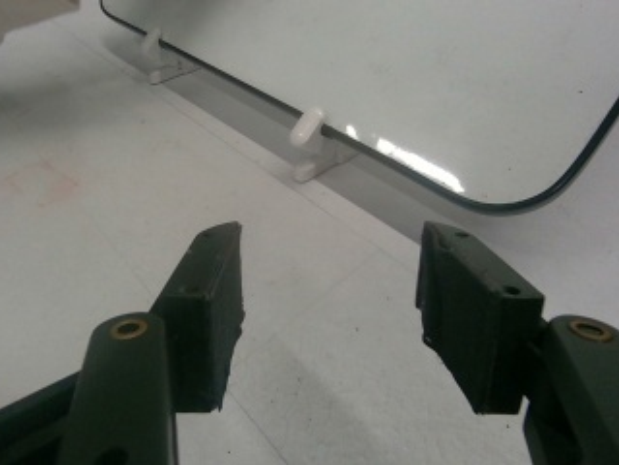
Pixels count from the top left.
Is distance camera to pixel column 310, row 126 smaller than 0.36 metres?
yes
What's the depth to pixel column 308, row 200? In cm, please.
22.5 centimetres
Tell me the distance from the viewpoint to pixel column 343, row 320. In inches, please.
6.8 inches
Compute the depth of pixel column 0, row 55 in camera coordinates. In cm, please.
36.0 centimetres
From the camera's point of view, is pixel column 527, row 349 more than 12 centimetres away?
no
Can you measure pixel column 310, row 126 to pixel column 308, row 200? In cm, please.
3.8 centimetres
